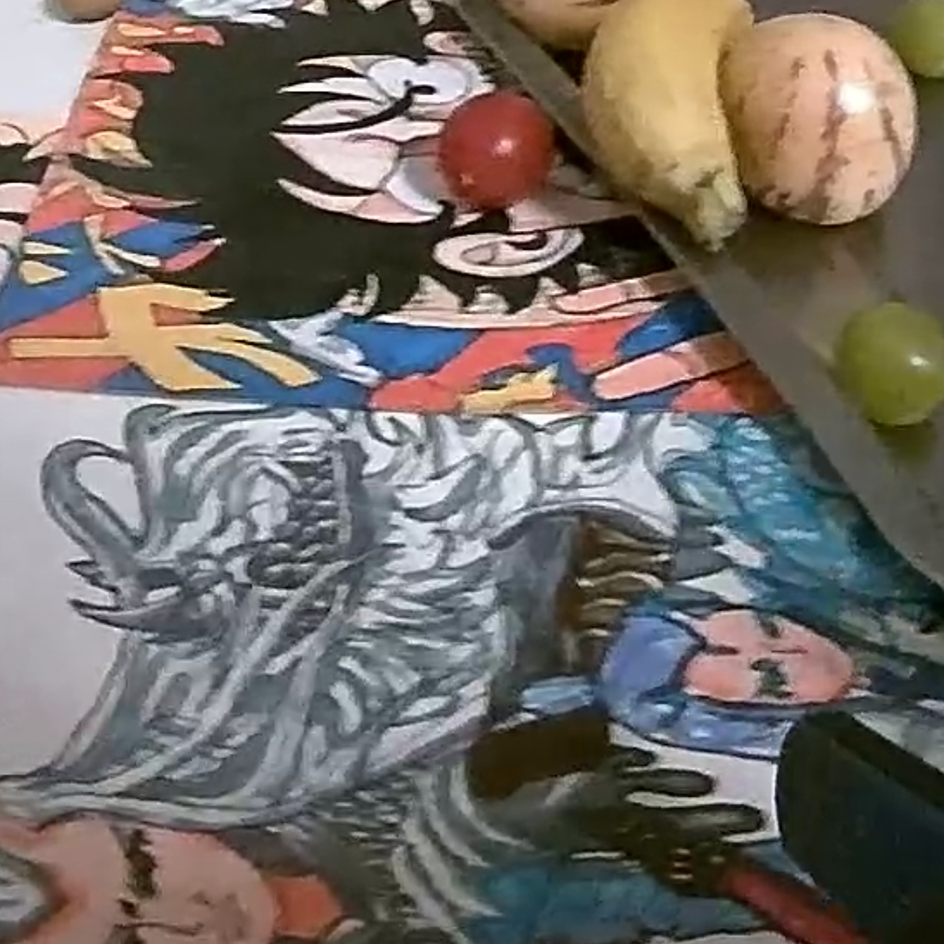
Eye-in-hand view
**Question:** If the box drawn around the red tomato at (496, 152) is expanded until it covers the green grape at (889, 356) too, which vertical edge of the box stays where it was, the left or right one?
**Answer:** Left

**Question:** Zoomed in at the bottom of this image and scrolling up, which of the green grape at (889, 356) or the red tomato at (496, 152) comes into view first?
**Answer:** The green grape

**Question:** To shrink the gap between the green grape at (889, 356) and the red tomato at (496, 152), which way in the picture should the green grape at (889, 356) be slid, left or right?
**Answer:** Left

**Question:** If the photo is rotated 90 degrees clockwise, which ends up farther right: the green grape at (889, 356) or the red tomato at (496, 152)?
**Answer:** The red tomato

